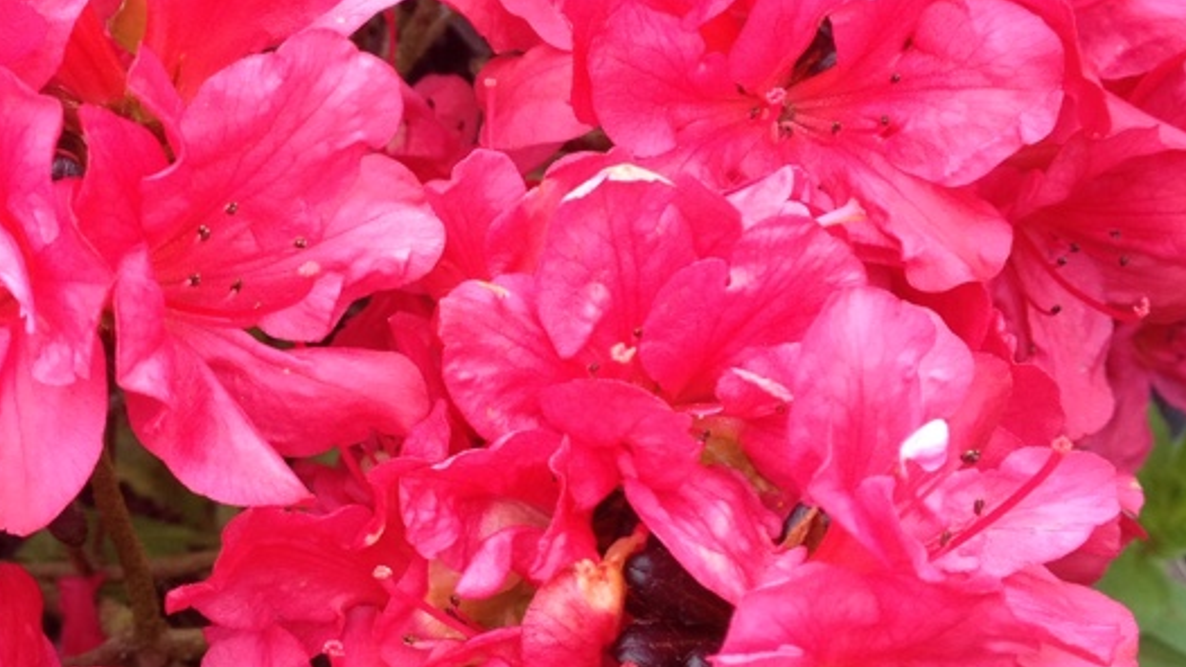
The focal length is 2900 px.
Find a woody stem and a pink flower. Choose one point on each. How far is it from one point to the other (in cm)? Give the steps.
Woody stem: at (129, 553), depth ≈ 35.0 cm
Pink flower: at (260, 264), depth ≈ 32.3 cm
Offset across the image ≈ 4.1 cm
Depth offset = 35.0 - 32.3 = 2.7 cm
Distance = √(offset across the image² + depth offset²) = √(4.1² + 2.7²) = 4.9 cm
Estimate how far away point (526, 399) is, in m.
0.319
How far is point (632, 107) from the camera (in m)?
0.338
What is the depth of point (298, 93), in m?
0.317
